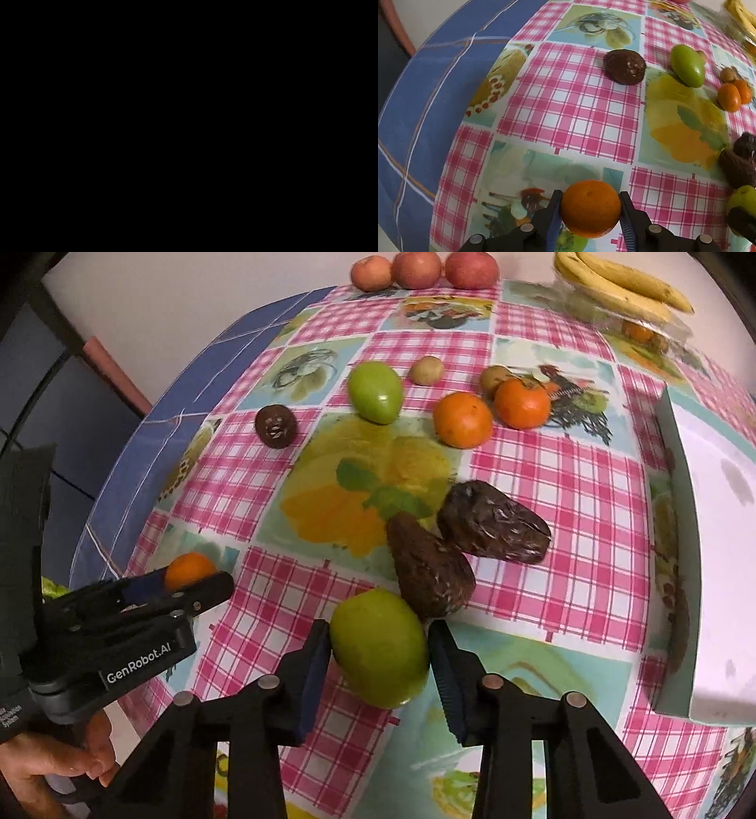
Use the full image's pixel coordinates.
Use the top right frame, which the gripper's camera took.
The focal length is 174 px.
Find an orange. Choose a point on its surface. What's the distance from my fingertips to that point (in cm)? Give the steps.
Where the fingertips would meet: at (588, 194), depth ≈ 13.1 cm
Orange: at (591, 208), depth ≈ 9.5 cm
Forward = object depth - fingertip depth = 9.5 - 13.1 = -3.6 cm
Right of the fingertips ≈ 0.2 cm
Down from the fingertips ≈ -0.1 cm
Total distance = sqrt(forward^2 + right^2 + down^2) = sqrt((-3.6)^2 + 0.2^2 + (-0.1)^2) = 3.6 cm
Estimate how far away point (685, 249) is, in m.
0.06
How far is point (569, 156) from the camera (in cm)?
13.6
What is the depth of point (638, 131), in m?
0.15
